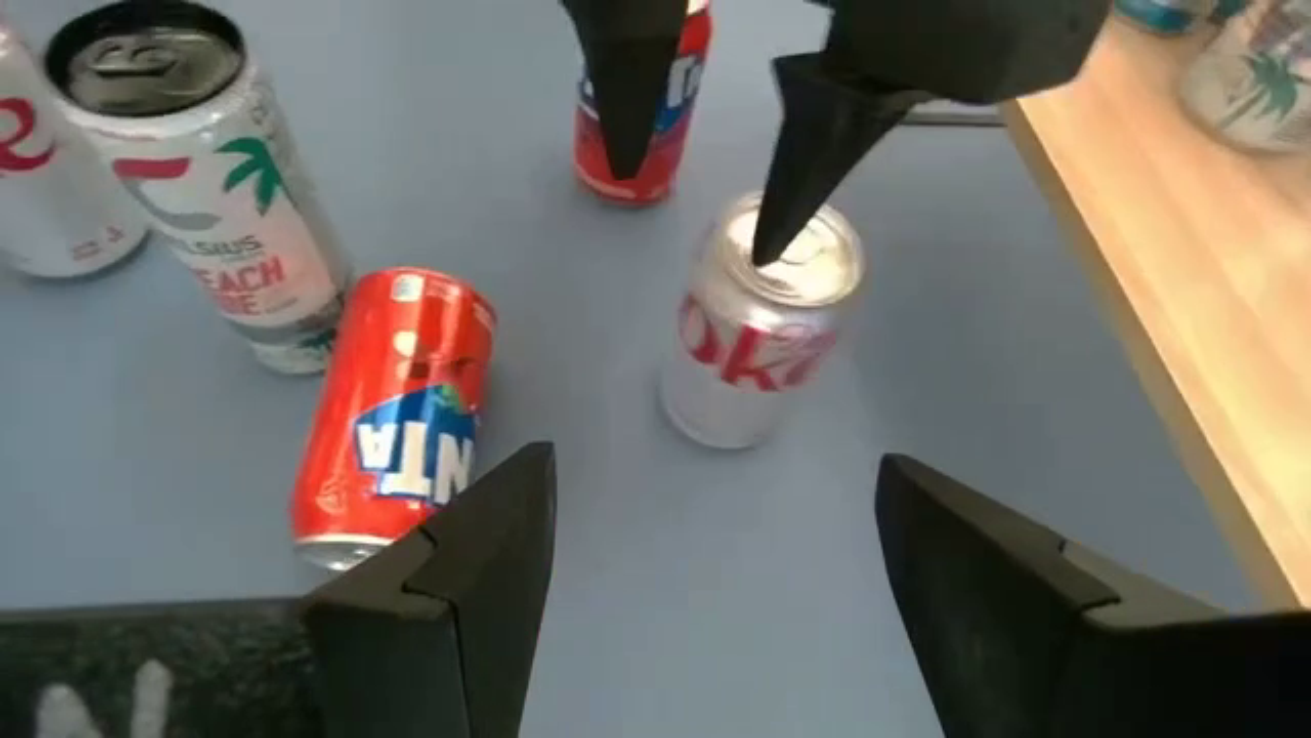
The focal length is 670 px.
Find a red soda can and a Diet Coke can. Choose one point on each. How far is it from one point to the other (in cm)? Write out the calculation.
Red soda can: at (390, 452), depth ≈ 24.2 cm
Diet Coke can: at (758, 310), depth ≈ 24.2 cm
Offset in the image plane ≈ 14.4 cm
Depth offset = 24.2 − 24.2 = 0.0 cm
Straight-line distance = √(offset in the image plane² + depth offset²) = √(14.4² + 0.0²) = 14.4 cm
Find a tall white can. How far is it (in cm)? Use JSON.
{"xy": [70, 216], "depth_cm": 30.1}
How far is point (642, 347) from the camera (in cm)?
35.6
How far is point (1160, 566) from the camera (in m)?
0.331
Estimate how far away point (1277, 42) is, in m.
0.243
